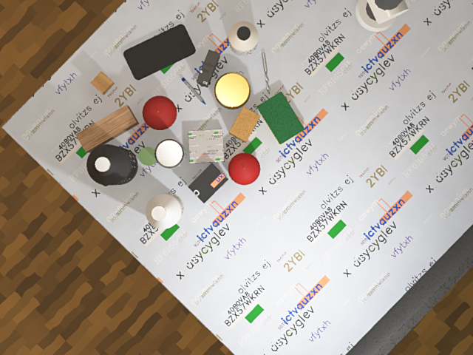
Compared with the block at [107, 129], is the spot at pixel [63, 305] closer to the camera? No
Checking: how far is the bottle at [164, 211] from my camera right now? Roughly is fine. Looks like 2.2 m.
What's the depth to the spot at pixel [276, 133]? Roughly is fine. About 2.4 m.
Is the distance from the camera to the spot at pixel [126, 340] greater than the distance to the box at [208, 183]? Yes
